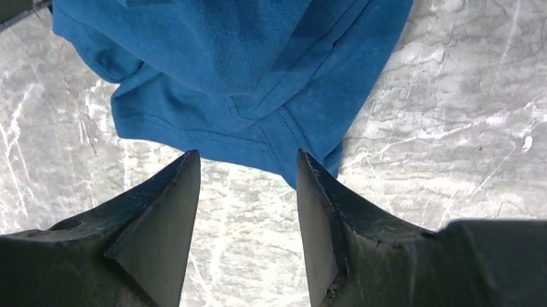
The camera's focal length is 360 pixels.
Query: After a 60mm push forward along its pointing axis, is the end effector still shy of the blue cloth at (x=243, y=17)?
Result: No
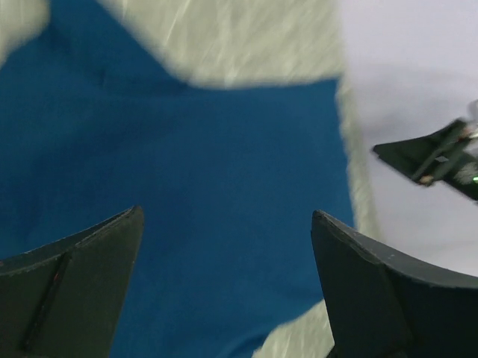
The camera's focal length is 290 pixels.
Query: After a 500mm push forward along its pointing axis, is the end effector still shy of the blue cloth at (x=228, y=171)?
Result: No
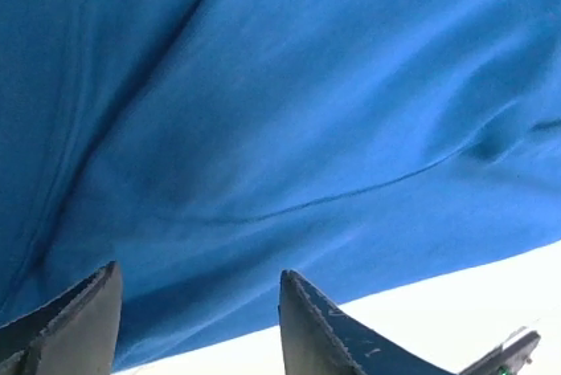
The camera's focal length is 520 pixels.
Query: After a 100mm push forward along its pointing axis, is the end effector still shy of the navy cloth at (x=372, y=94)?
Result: No
